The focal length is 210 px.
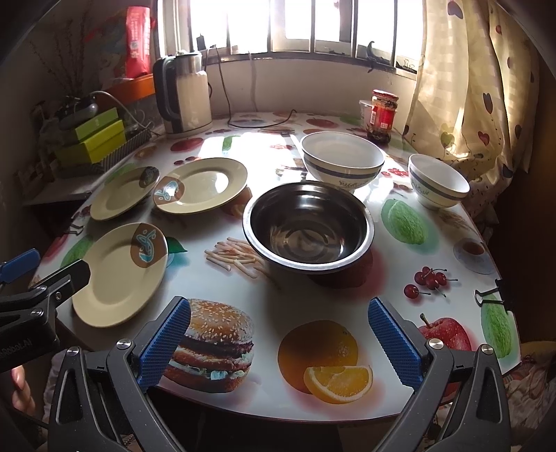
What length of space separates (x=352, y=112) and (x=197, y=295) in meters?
0.737

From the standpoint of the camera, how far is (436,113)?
42.4 cm

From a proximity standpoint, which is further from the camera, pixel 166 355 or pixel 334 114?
pixel 334 114

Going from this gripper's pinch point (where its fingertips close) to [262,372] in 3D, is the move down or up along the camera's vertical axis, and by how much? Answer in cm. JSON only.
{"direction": "down", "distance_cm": 6.9}

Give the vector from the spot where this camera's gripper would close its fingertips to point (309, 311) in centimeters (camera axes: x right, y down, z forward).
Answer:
(2.7, 3.0, 5.0)

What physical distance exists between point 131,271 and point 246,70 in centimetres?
70.2

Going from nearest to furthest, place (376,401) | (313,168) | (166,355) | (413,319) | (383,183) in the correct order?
(166,355) → (376,401) → (413,319) → (313,168) → (383,183)

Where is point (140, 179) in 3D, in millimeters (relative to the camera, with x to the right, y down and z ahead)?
(-257, -106, 330)

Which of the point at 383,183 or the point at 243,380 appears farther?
the point at 383,183

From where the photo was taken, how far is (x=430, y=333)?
15.1cm

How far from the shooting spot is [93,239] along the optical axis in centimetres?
24.2

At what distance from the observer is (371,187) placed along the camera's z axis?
0.314 meters

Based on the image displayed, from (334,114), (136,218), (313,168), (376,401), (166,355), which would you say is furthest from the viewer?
(334,114)

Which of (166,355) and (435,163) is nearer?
(166,355)

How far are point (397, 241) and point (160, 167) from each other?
1.444ft

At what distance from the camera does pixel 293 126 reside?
1.725 ft

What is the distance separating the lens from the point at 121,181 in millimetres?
328

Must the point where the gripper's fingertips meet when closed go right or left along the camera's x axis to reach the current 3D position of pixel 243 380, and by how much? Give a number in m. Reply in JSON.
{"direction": "left", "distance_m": 0.027}

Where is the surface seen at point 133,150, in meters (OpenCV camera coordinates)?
(-0.428, -0.256, 0.494)

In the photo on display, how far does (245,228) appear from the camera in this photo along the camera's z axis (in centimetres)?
19.5

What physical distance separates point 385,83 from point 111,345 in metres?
0.908

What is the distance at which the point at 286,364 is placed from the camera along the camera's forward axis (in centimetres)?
14.7

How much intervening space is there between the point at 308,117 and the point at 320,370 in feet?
2.211

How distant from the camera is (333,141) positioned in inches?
11.27

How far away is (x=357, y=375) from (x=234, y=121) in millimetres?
664

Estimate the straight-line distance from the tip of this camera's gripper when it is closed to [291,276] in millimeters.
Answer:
77

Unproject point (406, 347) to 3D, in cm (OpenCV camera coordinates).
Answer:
(5.2, 4.5, 6.7)
